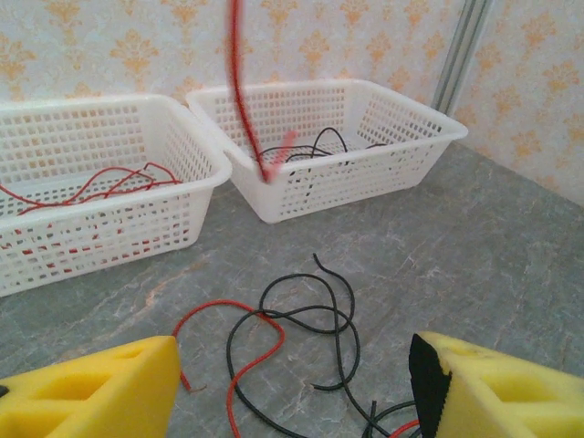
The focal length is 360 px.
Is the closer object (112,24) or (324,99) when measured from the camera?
(112,24)

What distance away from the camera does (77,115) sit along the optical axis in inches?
18.44

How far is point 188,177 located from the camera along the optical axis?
17.27 inches

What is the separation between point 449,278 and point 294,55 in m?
0.42

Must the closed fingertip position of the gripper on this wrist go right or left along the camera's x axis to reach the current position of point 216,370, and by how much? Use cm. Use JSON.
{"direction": "left", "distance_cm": 6.0}

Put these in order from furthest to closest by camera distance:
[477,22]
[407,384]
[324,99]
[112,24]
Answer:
[477,22] → [324,99] → [112,24] → [407,384]

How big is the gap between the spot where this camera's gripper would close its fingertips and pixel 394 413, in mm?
236

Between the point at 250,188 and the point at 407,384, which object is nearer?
the point at 407,384

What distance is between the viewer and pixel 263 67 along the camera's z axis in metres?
0.57

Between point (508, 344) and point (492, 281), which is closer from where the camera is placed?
point (508, 344)

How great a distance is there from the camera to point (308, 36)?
0.58 meters

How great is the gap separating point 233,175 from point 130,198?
204 mm

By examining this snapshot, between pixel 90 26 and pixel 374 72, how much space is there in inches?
19.02

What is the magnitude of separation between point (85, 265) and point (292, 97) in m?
0.42

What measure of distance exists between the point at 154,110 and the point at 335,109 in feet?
1.06

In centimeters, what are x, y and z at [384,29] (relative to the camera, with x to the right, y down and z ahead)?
(17.6, -34.5, 64.5)

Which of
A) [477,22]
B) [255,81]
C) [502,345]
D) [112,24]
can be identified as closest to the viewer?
[502,345]

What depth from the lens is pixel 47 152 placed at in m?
0.47

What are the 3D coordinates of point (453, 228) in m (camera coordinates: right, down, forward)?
(0.227, 0.012, 0.490)

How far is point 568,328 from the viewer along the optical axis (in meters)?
0.37

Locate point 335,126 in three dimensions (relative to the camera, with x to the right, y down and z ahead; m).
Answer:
(0.090, -0.177, 0.678)

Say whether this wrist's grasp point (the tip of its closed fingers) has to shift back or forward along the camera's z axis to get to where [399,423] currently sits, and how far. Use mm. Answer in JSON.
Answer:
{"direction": "forward", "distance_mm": 181}

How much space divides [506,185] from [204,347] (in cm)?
56.1

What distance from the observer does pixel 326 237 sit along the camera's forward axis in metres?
0.45

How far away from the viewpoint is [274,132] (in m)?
0.62

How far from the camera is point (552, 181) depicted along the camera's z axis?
65.9 cm

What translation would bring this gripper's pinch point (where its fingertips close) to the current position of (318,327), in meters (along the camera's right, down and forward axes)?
(0.028, 0.067, 0.247)
